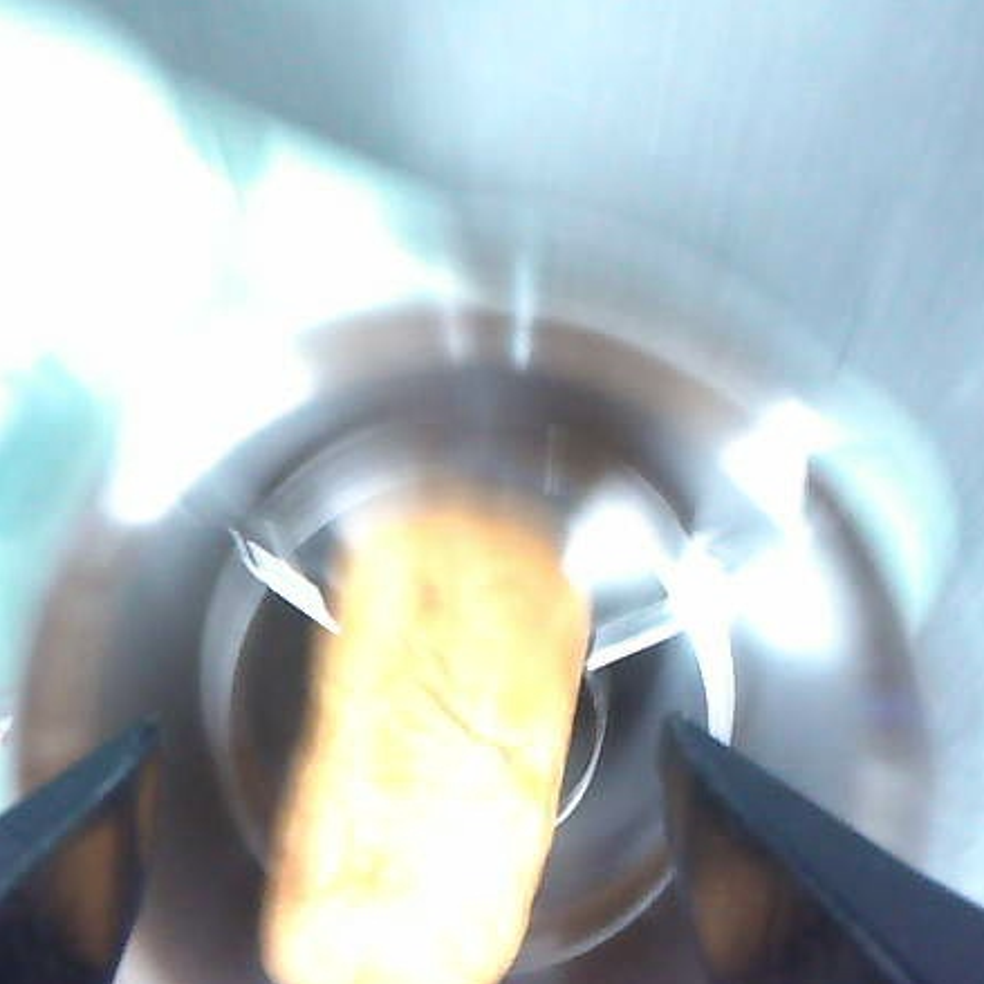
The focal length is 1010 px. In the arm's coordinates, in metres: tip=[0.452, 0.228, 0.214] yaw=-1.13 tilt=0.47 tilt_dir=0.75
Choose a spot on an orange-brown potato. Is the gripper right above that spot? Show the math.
Orange-brown potato: at (426, 749)
Spot straight below the gripper: (453, 710)
Gap right in the image ≈ -0.004 m
Gap up in the image ≈ -0.006 m
Image right, in the arm's axes = (cos(yaw), sin(yaw)) = (cos(-1.13), sin(-1.13)) = (0.427, -0.904)
Image up, in the arm's axes = (-sin(yaw), cos(yaw)) = (0.904, 0.427)
Move = gap right * image right + gap up * image up = -0.004 * (0.427, -0.904) + (-0.006) * (0.904, 0.427) = (-0.007, 0.001) m
Goal = tip + move = (0.452, 0.228) + (-0.007, 0.001) = (0.445, 0.229) m
Length of the move = sqrt((-0.007)^2 + 0.001^2) = 0.007 m
Lined up (within 0.02 m)? 0.007 < 0.02, so yes
